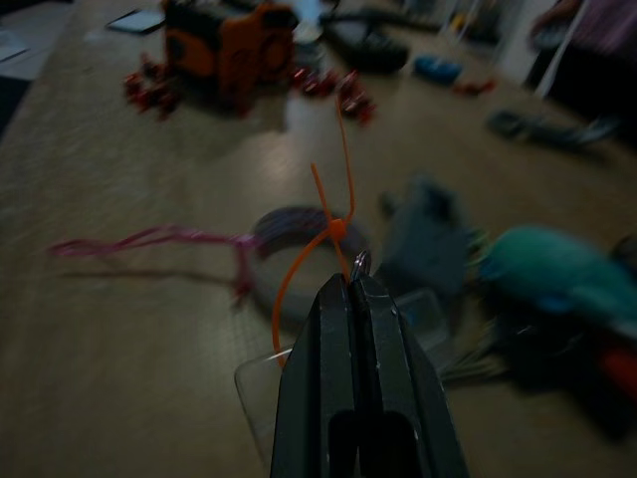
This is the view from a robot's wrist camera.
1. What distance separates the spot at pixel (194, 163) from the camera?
34.2 cm
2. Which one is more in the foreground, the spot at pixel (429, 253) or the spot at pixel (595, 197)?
the spot at pixel (429, 253)
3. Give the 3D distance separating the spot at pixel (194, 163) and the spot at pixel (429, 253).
21.2 cm
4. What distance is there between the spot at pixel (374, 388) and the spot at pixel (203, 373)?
15.8 cm
